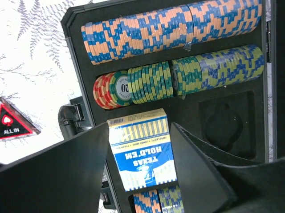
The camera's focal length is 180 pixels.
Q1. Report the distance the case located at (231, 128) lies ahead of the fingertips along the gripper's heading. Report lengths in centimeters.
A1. ~3.1 cm

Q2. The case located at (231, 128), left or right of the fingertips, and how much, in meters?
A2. right: 0.112 m

